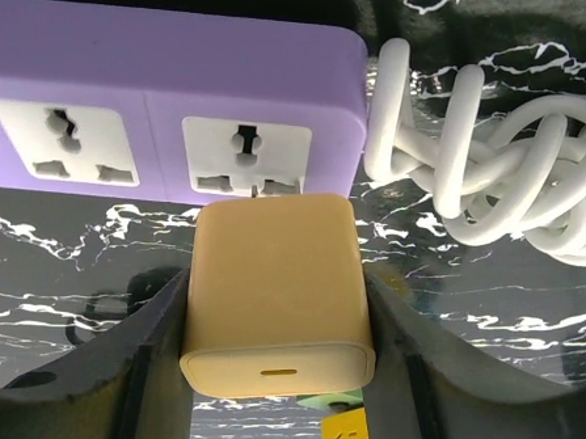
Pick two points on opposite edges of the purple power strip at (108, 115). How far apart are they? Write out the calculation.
Actual size ≈ 5.7 cm
Opposite edges: (101, 194), (118, 7)
Apparent size = √((118 − 101)² + (194 − 7)²) = 188 px
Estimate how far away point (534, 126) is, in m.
0.18
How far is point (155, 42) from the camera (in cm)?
13.7
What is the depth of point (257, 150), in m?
0.14
